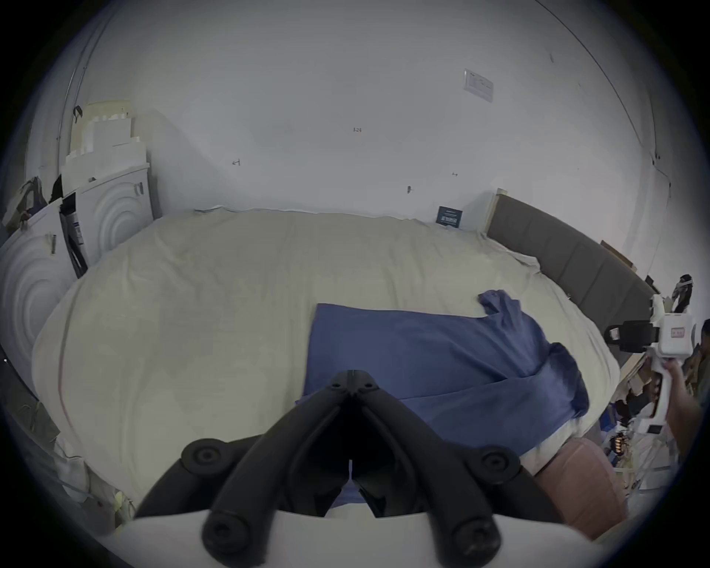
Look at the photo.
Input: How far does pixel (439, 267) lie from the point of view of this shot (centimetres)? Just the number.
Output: 65.6
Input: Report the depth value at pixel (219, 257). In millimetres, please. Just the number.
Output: 526
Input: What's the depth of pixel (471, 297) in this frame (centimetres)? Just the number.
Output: 53.2
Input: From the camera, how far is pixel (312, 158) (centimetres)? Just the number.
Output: 94.8
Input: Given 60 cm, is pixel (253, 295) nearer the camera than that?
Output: yes
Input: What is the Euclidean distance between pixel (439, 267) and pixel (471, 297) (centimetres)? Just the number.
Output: 16.2
